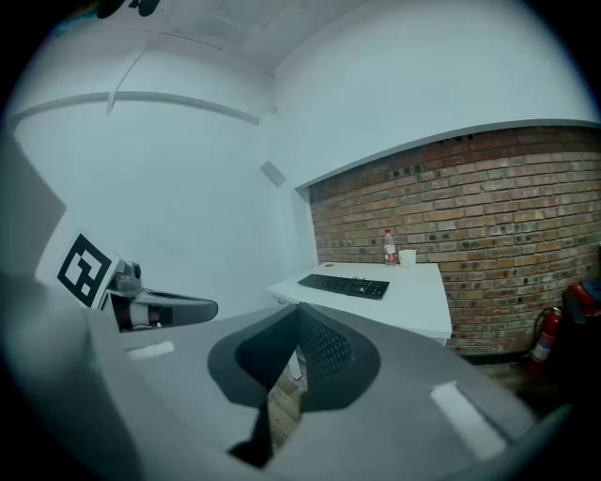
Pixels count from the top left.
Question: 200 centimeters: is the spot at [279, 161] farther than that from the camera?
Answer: No

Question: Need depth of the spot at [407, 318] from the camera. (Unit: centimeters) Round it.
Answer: ~30 centimeters

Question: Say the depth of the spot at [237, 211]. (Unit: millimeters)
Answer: ~947 millimeters

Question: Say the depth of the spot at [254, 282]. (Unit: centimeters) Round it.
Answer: ~98 centimeters

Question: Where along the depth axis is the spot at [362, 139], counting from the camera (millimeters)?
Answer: ~700 millimeters

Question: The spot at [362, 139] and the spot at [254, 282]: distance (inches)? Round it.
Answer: ~46 inches

